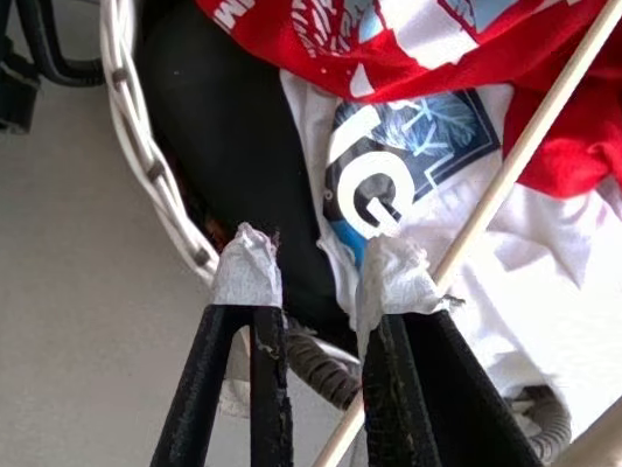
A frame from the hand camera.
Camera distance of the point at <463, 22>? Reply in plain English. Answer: Somewhere near 32.4 centimetres.
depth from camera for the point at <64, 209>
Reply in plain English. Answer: That's 66.6 centimetres.
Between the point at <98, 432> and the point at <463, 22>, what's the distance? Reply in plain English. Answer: Best guess: 50.8 centimetres.
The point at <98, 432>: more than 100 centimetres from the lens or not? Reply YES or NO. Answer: NO
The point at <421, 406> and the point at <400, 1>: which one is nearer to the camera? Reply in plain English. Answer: Should be the point at <421, 406>.
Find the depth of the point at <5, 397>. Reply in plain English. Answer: 65.3 centimetres or so.
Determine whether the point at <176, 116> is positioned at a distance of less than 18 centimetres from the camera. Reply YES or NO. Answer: NO
